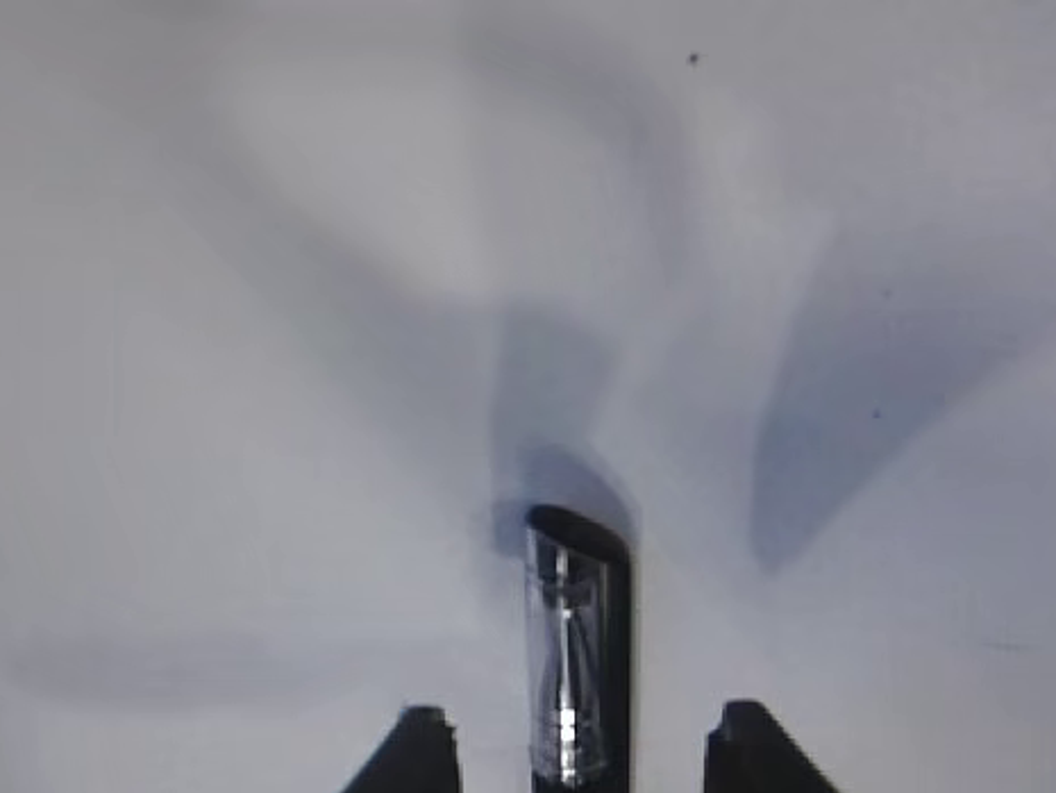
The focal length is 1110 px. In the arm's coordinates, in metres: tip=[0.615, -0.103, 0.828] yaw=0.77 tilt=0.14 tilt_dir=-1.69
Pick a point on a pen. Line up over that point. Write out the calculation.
Pen: pixel (580, 680)
Going straight down, the gripper lands at: (589, 629)
Error right in the picture: about -0.001 m
Error up in the picture: about -0.007 m
Picture right, in the arm's axes = (cos(yaw), sin(yaw)) = (cos(0.77), sin(0.77)) = (0.718, 0.696)
Picture up, in the arm's axes = (-sin(yaw), cos(yaw)) = (-0.696, 0.718)
Move = error right * picture right + error up * picture up = -0.001 * (0.718, 0.696) + (-0.007) * (-0.696, 0.718) = (0.004, -0.006) m
New position = tip + move = (0.615, -0.103) + (0.004, -0.006) = (0.619, -0.109) m
Length of the move = sqrt(0.004^2 + (-0.006)^2) = 0.007 m
Lined up already (within 0.02 m)? 0.007 < 0.02, so yes
